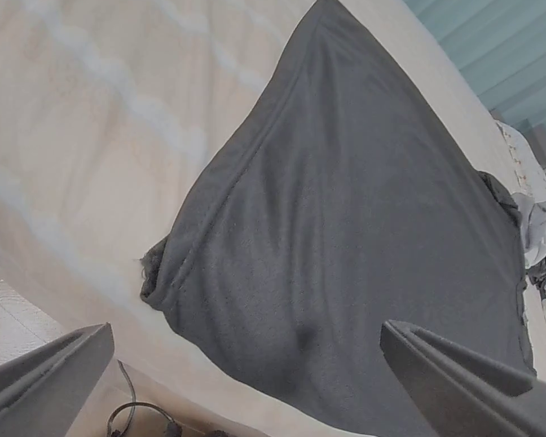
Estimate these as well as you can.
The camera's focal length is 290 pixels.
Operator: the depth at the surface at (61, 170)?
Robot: 9.9 cm.
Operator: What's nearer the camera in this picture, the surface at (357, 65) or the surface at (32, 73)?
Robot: The surface at (32, 73).
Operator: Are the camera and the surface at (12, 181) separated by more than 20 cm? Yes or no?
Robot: No.
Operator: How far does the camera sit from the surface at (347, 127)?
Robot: 22.6 cm.
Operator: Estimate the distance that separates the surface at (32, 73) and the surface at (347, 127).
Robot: 21.3 cm.
